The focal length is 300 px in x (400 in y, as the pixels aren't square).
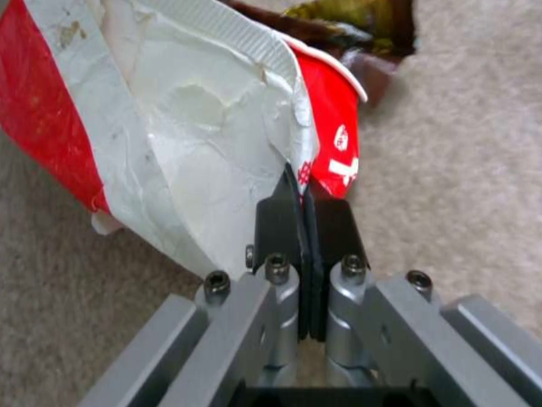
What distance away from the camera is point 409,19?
0.18 metres

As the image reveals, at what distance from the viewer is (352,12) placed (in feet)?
0.63

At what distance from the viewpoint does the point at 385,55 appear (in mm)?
188

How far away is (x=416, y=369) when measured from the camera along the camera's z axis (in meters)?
0.07

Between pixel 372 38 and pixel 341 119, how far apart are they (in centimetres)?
5.7

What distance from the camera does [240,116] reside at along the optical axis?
0.535ft

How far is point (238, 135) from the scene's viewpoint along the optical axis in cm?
16.4

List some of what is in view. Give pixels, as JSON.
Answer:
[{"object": "crumpled red-and-white wrapper", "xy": [190, 120]}]

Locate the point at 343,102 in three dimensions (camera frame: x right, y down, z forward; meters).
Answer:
(0.042, -0.044, 0.170)

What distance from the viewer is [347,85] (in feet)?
0.58

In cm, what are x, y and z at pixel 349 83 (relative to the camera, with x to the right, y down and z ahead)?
(4.7, -5.4, 17.5)

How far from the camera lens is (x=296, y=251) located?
0.334 ft
